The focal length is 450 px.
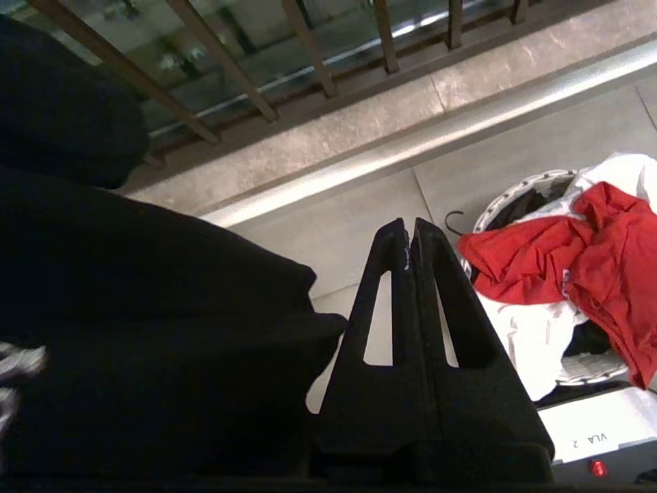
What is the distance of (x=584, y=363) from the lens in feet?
2.525

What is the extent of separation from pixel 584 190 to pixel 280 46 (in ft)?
1.917

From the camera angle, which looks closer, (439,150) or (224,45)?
(224,45)

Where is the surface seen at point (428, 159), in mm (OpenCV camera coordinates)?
(271, -233, 1175)

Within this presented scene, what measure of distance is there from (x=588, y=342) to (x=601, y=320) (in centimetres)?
11.0

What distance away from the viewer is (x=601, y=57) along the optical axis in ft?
2.794

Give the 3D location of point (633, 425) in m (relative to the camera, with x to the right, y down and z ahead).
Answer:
(0.560, 0.330, 0.757)

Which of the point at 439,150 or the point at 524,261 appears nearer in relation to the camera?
the point at 524,261

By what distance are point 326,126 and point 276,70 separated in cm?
16.9

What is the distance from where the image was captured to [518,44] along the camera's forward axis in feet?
2.890

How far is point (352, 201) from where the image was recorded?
1.207 metres

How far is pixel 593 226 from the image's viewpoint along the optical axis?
0.715m

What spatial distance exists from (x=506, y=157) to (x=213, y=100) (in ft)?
2.397

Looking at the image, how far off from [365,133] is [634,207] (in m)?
0.523

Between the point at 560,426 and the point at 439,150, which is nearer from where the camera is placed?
the point at 560,426

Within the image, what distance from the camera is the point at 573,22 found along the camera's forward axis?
2.817 feet

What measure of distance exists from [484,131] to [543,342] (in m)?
0.601

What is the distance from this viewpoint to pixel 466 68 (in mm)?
901

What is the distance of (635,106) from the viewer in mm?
1065

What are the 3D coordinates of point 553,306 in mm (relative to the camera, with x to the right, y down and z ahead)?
(393, 104, 740)

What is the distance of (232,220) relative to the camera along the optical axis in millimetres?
1186
